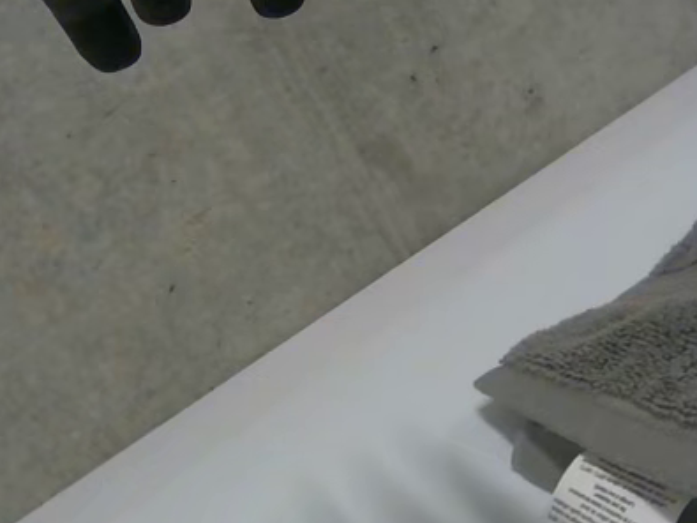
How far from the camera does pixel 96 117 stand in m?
0.613

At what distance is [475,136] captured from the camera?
2.344 ft

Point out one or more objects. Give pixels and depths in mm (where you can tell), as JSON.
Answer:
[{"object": "concrete wall", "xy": [172, 257], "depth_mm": 638}, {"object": "table", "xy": [262, 520], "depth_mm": 349}, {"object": "white label", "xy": [616, 520]}]

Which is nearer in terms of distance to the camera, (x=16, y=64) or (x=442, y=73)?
(x=16, y=64)

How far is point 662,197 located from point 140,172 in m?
0.434

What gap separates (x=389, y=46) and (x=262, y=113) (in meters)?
0.146

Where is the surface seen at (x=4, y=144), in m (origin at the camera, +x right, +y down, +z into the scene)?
(-0.290, -0.099, 0.595)

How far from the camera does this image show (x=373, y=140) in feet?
2.245

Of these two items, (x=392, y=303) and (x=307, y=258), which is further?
(x=307, y=258)

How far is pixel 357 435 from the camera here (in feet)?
1.236

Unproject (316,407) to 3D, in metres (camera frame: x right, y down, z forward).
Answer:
(-0.020, 0.094, 0.452)

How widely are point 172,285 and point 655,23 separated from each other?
0.606 metres

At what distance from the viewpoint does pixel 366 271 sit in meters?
0.688

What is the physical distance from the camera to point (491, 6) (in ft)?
2.333

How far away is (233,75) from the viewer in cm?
64.3

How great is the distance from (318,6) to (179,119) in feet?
0.567

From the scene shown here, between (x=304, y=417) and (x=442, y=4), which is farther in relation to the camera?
(x=442, y=4)

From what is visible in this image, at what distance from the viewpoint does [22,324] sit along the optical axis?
60.8 centimetres
